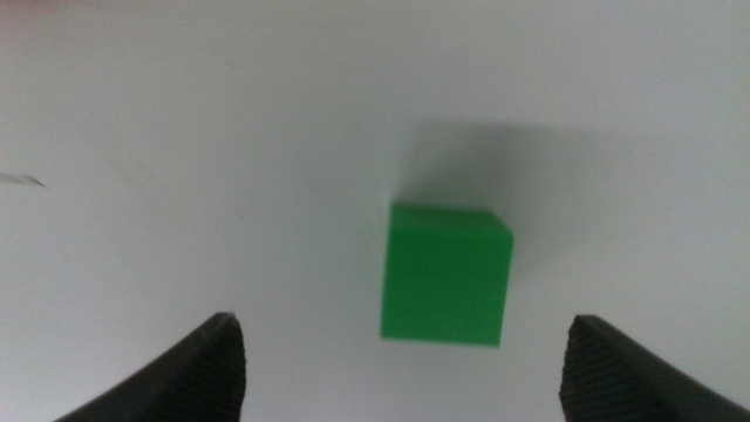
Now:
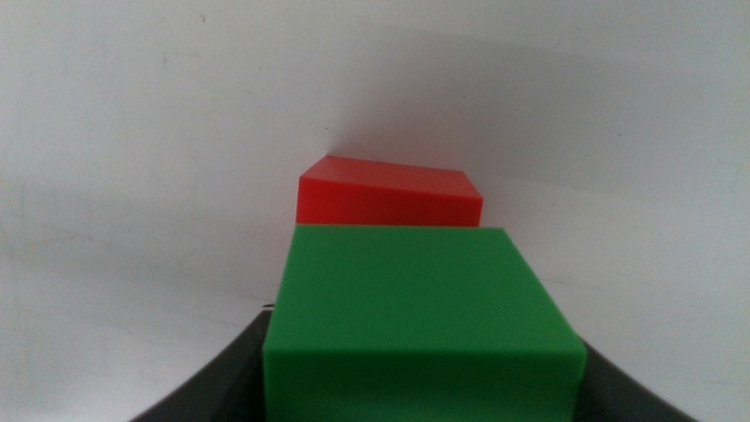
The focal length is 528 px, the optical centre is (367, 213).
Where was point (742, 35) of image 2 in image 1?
out of view
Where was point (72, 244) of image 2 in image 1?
out of view
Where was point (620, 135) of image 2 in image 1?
out of view
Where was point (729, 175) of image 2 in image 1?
out of view
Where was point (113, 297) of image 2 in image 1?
out of view
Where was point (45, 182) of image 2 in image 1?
out of view
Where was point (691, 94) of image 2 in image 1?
out of view
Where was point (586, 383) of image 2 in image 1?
on the gripper
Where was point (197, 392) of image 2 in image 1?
on the gripper
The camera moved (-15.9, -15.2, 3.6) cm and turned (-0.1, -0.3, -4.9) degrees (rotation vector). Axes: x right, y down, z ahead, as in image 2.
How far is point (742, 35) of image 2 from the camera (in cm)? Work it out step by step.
Same point in image 1: out of view, so can't triangulate
Depth by eye ≈ 17.2 cm
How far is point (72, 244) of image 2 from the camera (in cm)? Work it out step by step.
Same point in image 1: out of view, so can't triangulate
Depth by eye ≈ 19.5 cm
